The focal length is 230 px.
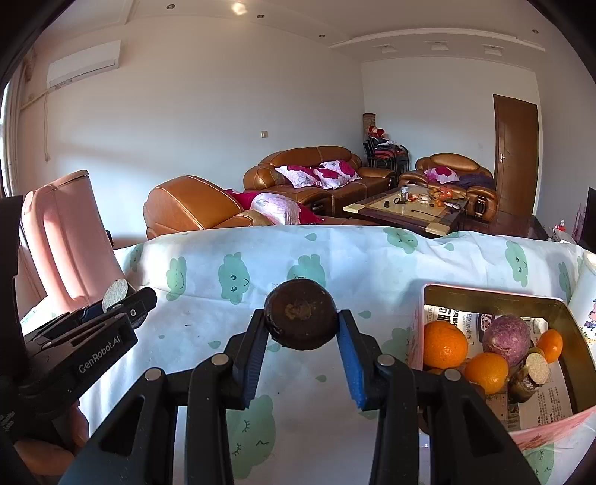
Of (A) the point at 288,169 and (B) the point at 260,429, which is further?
(A) the point at 288,169

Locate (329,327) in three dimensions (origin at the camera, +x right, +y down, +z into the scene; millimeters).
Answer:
(14, 34, 105)

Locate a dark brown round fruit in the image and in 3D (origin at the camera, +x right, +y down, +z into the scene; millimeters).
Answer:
[301, 319], at (0, 30, 106)

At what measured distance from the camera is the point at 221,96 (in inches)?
78.74

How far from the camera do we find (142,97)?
1395 millimetres

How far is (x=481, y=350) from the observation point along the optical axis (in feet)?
0.516

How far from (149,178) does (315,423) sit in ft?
7.765

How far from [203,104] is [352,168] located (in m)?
2.220

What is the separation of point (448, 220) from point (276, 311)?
5.369ft

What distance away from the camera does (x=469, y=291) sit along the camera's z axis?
177mm

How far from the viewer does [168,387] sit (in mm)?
58

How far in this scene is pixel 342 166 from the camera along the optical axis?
2.905m

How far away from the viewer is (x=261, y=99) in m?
2.360

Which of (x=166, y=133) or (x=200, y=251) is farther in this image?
(x=166, y=133)

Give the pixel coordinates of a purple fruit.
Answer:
(509, 334)

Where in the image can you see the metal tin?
(559, 310)

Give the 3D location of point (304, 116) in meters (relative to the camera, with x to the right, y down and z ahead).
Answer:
(0.063, -2.065, 2.923)

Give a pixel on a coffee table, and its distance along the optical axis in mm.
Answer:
[410,209], 1542 mm

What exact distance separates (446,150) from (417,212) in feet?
9.473

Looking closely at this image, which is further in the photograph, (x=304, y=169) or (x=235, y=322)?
(x=304, y=169)

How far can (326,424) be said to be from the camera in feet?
0.436
